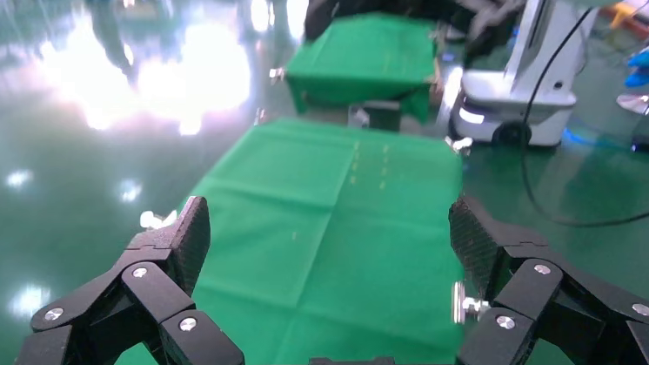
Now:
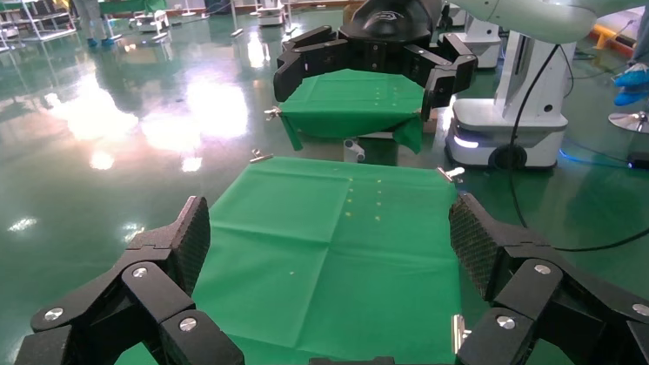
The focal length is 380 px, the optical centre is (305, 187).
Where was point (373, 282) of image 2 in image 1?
[376, 248]
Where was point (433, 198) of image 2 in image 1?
[439, 169]
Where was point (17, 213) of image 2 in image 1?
[13, 168]
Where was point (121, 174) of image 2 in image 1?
[119, 132]
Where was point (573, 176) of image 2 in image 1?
[575, 156]
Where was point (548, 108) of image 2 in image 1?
[558, 85]
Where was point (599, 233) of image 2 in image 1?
[597, 213]
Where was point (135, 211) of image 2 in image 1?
[133, 169]
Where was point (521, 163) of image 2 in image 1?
[525, 140]
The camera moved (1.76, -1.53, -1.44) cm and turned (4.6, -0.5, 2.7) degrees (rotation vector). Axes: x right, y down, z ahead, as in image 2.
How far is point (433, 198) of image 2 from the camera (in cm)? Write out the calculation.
Match in image 1: (439, 169)
Lens distortion: small
With the camera's turn undone = (439, 169) rotated by (-4.6, 0.5, -2.7) degrees = (442, 193)
Disparity in x = 442 − 433 = 9 px, too small to triangulate
Depth by eye ≈ 100.5 cm
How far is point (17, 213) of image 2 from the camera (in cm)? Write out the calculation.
Match in image 1: (13, 168)
Lens distortion: small
With the camera's turn undone = (13, 168) rotated by (-4.6, 0.5, -2.7) degrees = (18, 212)
Disparity in x = 18 − 17 = 1 px, too small to triangulate
Depth by eye ≈ 183.9 cm
